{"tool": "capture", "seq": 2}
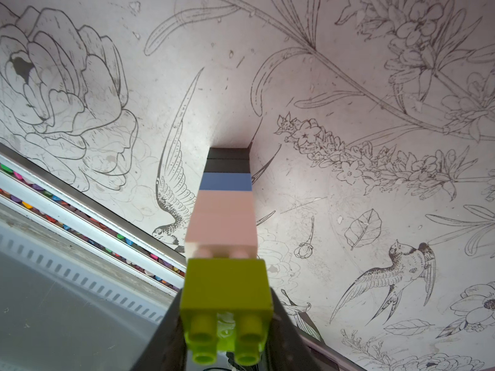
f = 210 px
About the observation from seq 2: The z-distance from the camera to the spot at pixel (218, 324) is 6.5cm.
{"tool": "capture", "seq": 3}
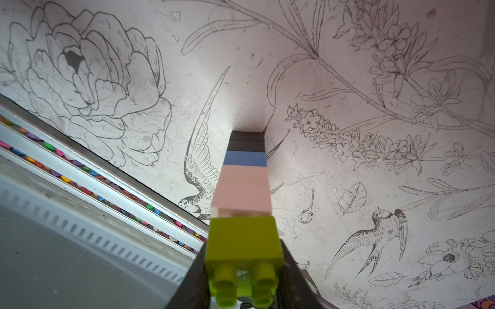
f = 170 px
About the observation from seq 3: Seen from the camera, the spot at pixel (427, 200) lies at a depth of 21.1cm.
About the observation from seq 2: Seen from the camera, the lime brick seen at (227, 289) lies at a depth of 6.8cm.
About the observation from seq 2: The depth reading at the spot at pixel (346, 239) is 22.4cm.
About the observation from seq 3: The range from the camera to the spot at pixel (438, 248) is 25.3cm.
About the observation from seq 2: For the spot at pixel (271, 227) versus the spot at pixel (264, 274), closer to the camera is the spot at pixel (264, 274).
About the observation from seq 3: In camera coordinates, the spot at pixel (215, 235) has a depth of 6.8cm.
